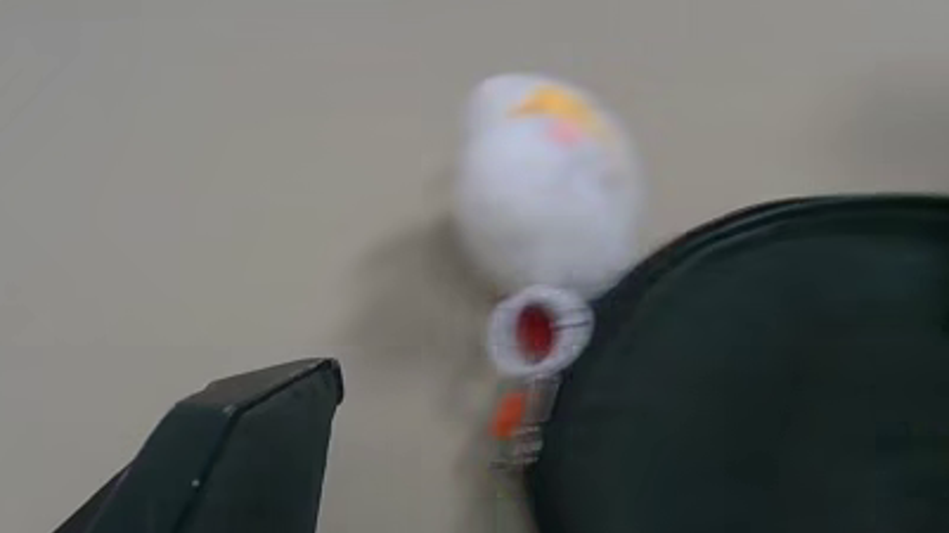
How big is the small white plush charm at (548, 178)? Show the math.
Actual size ≈ 5.1 cm
Edge pixels: (543, 285), (554, 81)
Size in the image = √((554 − 543)² + (285 − 81)²) = 204 px
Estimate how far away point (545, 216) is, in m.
0.210
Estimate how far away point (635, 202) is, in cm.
23.3
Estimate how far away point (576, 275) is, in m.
0.220
